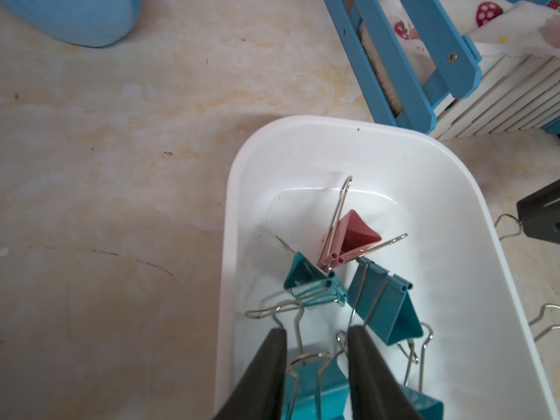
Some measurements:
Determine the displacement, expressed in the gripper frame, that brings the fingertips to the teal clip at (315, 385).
0.1 cm to the right; 5.1 cm down; 1.1 cm forward
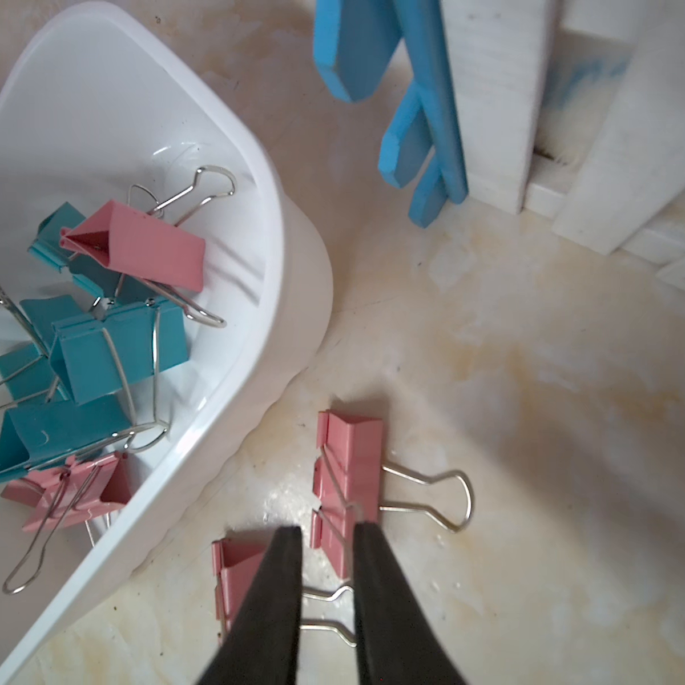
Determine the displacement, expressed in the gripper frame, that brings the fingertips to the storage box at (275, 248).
1.3 cm to the left; 6.2 cm up; 3.8 cm forward
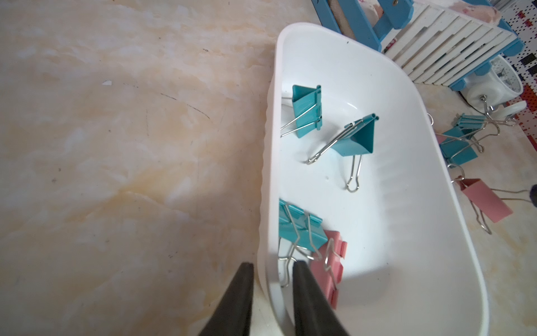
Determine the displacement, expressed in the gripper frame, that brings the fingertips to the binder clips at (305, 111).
3.3 cm to the right; 5.1 cm up; 11.5 cm forward
